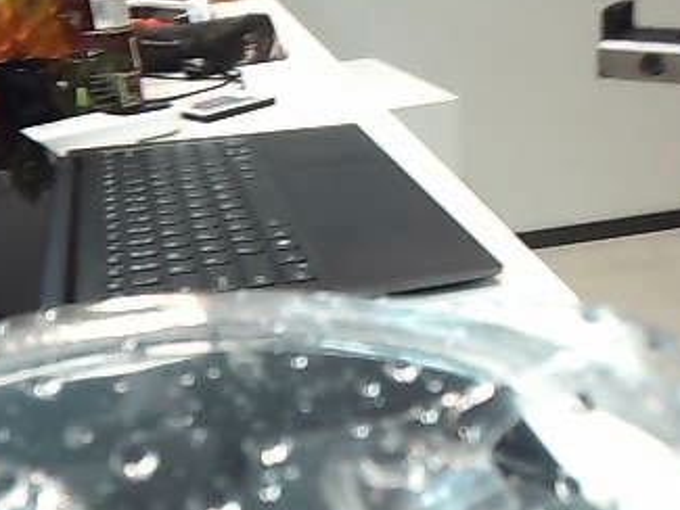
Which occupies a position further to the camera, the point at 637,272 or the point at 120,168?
the point at 637,272

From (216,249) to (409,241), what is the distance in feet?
0.332

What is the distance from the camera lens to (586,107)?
2.219 metres

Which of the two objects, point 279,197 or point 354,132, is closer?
point 279,197

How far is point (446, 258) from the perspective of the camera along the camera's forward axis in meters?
0.476

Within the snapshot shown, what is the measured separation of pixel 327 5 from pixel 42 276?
1601 mm

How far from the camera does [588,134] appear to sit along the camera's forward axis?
2.257 m

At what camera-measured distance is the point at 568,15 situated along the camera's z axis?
213.1 cm

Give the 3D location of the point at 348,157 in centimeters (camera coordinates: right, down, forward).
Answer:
(0.6, -6.5, 64.6)

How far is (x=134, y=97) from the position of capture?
2.702ft

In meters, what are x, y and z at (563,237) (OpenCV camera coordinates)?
(0.561, -0.044, 2.382)

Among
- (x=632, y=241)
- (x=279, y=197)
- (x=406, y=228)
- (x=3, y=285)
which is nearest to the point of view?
(x=3, y=285)

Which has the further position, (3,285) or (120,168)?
(120,168)

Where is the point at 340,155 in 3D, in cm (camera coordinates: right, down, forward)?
(0.0, -6.7, 65.3)

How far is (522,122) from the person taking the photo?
2.199 metres

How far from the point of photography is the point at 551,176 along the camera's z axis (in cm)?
227.2

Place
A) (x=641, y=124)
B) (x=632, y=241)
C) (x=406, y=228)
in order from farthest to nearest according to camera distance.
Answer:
(x=632, y=241) → (x=641, y=124) → (x=406, y=228)

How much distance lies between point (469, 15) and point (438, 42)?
0.282ft

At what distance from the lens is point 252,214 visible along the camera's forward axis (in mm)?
552

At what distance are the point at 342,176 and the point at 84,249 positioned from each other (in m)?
0.177

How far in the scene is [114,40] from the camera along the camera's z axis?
820mm

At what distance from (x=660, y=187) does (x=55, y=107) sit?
189.8 cm

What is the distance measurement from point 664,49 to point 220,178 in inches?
16.50
